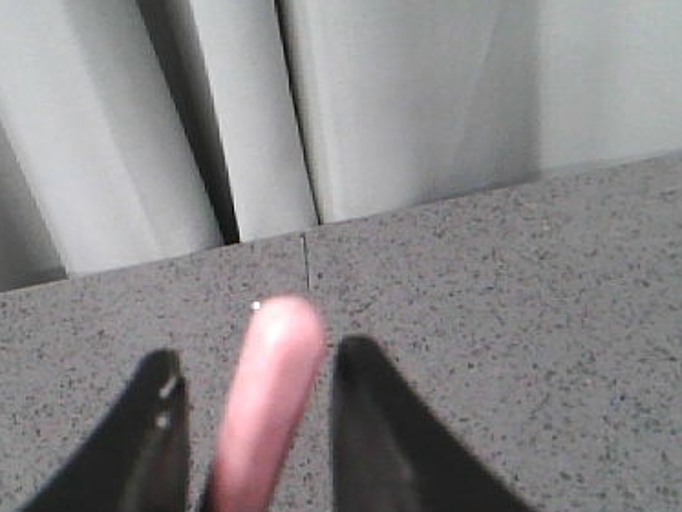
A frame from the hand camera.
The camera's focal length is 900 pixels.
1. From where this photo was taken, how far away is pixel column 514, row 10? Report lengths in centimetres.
Roughly 42.7 cm.
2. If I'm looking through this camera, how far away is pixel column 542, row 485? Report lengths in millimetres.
Roughly 321 mm.
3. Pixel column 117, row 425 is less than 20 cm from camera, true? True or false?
True.
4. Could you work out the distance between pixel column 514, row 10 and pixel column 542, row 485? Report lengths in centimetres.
Roughly 22.0 cm.
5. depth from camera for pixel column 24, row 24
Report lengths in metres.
Roughly 0.368 m.
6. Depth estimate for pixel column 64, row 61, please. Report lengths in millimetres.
Roughly 376 mm.
